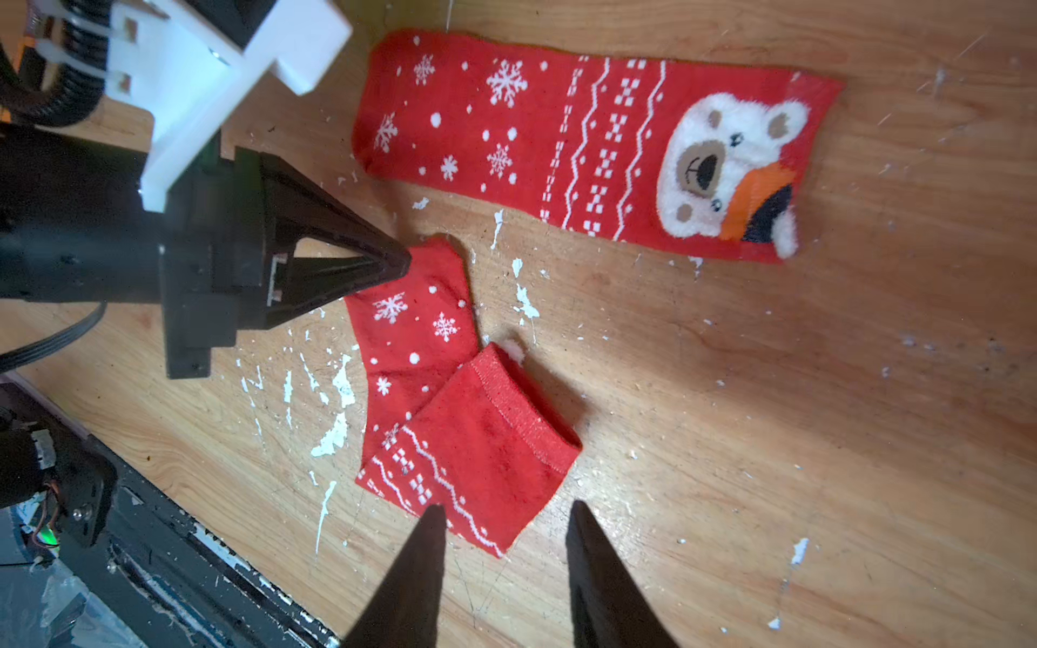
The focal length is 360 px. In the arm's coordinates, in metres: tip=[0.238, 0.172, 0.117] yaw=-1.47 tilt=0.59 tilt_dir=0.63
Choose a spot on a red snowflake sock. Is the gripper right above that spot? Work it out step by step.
Red snowflake sock: pixel (412, 316)
Going straight down, the gripper lands at: (570, 429)
Offset right in the image ≈ -0.095 m
Offset up in the image ≈ 0.055 m
Image right, in the arm's axes = (cos(yaw), sin(yaw)) = (cos(-1.47), sin(-1.47)) = (0.101, -0.995)
Image up, in the arm's axes = (-sin(yaw), cos(yaw)) = (0.995, 0.101)
Move = offset right × image right + offset up × image up = -0.095 × (0.101, -0.995) + 0.055 × (0.995, 0.101) = (0.045, 0.100) m
Target = tip + move = (0.238, 0.172) + (0.045, 0.100) = (0.283, 0.272) m
Distance to move = √(0.045² + 0.100²) = 0.110 m
Lined up (within 0.02 m)? 0.110 ≥ 0.02, so no
